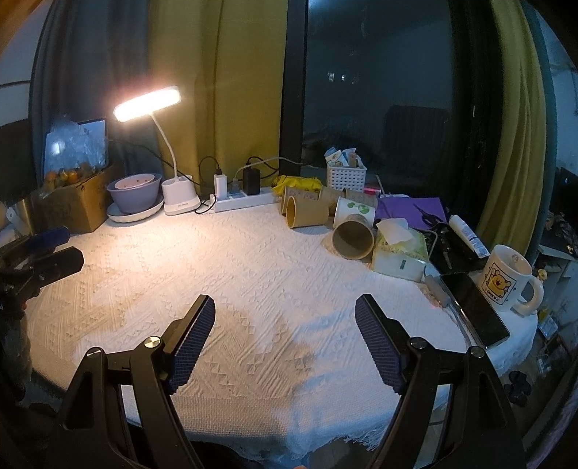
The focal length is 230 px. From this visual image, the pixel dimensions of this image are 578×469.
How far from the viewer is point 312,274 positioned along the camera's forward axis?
13.81 inches

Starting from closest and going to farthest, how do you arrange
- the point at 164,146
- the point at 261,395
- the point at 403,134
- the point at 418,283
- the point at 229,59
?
the point at 261,395, the point at 418,283, the point at 229,59, the point at 164,146, the point at 403,134

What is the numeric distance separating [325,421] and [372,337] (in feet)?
0.471

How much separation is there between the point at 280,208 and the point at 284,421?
47.5 cm

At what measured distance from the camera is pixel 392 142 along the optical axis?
0.718 meters

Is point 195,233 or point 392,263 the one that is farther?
point 195,233

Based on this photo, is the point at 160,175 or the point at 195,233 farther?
the point at 160,175

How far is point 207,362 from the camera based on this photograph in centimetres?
20.6

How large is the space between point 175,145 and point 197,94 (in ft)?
0.488

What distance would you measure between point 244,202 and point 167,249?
0.250 metres

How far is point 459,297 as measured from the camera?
10.59 inches

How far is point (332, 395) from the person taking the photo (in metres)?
0.179

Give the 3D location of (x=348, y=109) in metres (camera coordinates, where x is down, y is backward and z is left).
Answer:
(-0.398, -0.619, -0.189)

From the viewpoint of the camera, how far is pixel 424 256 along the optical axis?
0.324 metres

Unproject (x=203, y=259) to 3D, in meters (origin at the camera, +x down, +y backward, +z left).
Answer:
(0.044, -0.373, 0.150)

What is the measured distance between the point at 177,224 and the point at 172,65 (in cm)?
40.9

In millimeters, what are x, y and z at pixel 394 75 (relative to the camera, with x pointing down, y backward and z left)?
(-570, -589, -380)

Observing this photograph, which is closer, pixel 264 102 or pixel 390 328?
pixel 390 328

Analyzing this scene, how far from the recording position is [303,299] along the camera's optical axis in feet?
0.995

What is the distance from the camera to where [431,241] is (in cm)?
38.1

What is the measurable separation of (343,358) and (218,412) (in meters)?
0.146

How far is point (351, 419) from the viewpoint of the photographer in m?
0.154

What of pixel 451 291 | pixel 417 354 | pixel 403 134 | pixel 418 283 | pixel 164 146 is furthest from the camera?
pixel 403 134
